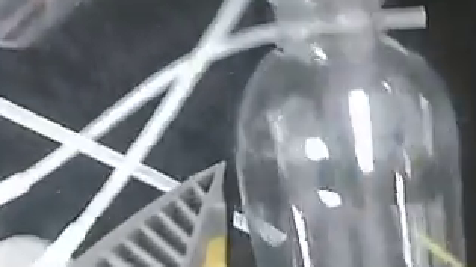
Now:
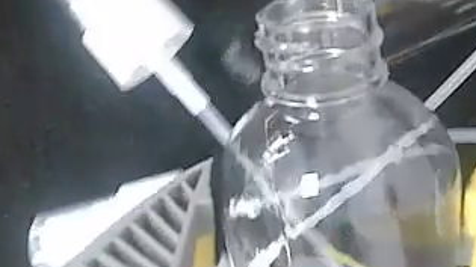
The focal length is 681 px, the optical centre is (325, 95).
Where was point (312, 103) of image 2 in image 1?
moved
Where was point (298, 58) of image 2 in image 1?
moved
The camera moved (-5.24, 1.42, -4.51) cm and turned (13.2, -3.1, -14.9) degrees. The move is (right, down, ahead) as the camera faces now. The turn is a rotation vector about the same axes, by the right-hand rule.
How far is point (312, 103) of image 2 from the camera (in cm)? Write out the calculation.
Same point in image 1: it moved, so can't triangulate
Depth by eye ~ 11.6 cm
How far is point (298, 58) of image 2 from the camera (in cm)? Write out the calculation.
Same point in image 1: it moved, so can't triangulate
Depth by eye ~ 11.5 cm
